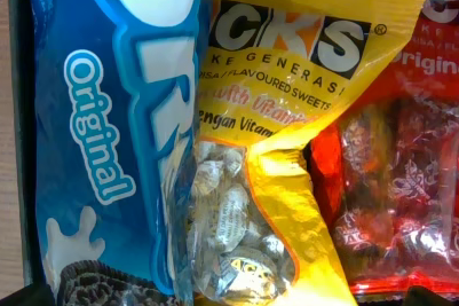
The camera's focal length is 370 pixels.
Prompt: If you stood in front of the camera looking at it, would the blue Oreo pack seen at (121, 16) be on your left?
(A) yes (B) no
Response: (B)

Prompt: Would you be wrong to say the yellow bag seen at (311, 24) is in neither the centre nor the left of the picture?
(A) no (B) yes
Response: (A)

